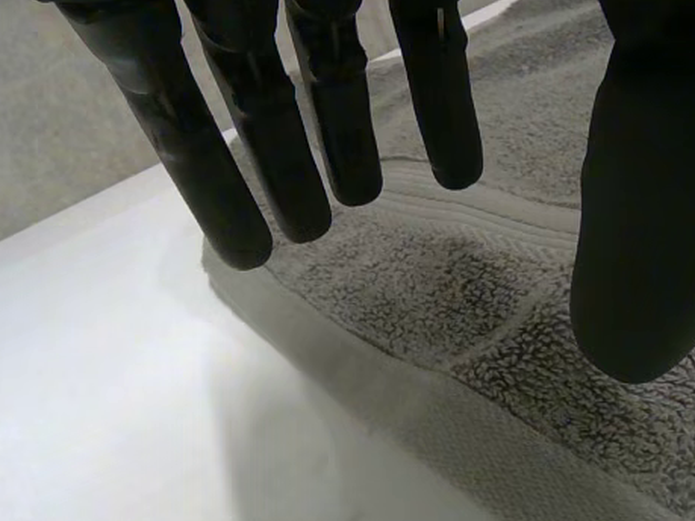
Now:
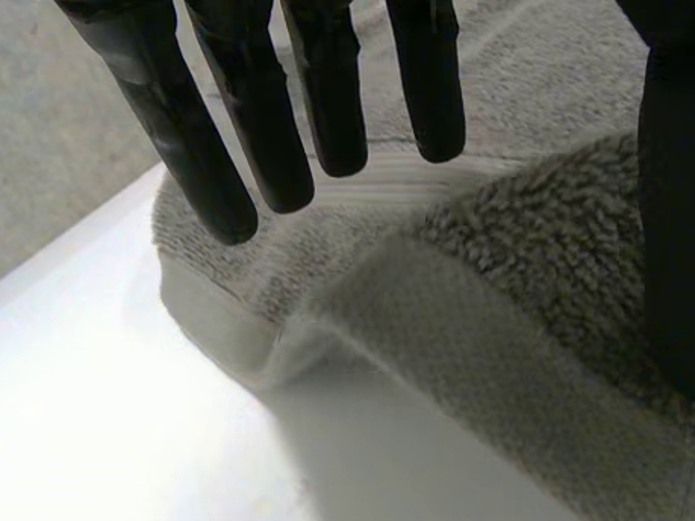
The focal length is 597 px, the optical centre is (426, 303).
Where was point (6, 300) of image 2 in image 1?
[39, 246]
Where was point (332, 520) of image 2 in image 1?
[343, 491]
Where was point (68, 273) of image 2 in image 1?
[105, 232]
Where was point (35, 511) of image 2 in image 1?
[71, 444]
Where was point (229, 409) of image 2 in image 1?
[259, 386]
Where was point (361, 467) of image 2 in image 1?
[372, 452]
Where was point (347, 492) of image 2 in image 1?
[358, 471]
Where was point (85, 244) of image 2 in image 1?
[123, 207]
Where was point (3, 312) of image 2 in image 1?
[36, 258]
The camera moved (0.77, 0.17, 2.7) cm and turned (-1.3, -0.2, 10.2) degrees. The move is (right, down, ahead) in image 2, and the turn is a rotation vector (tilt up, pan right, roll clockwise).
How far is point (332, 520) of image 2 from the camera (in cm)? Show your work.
In image 1: (343, 491)
Lens distortion: small
Without the rotation = (343, 491) rotated by (1.3, 0.2, -10.2) degrees = (379, 488)
Disparity in x = 379 - 332 = 47 px
Pixels from centre = 379 - 426 = -47 px
Depth = (focal length * move right - pixels from centre * move ahead) / disparity = (597 * 0.77 - (-47) * 2.7) / 47 = (459.69 - (-126.9)) / 47 = 586.59 / 47 = 12.5 cm
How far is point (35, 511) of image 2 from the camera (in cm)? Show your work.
In image 1: (71, 444)
Lens distortion: small
Without the rotation = (71, 444) rotated by (1.3, 0.2, -10.2) degrees = (105, 489)
Disparity in x = 105 - 35 = 70 px
Pixels from centre = 105 - 426 = -321 px
Depth = (focal length * move right - pixels from centre * move ahead) / disparity = (597 * 0.77 - (-321) * 2.7) / 70 = (459.69 - (-866.7)) / 70 = 1326.39 / 70 = 18.9 cm
